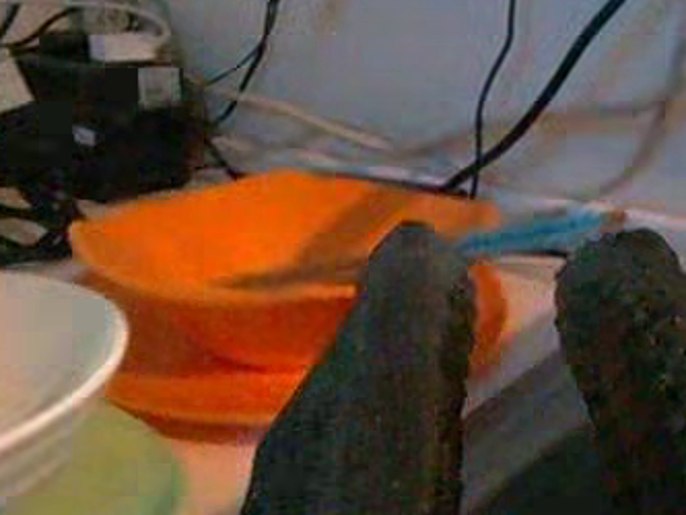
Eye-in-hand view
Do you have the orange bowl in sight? yes
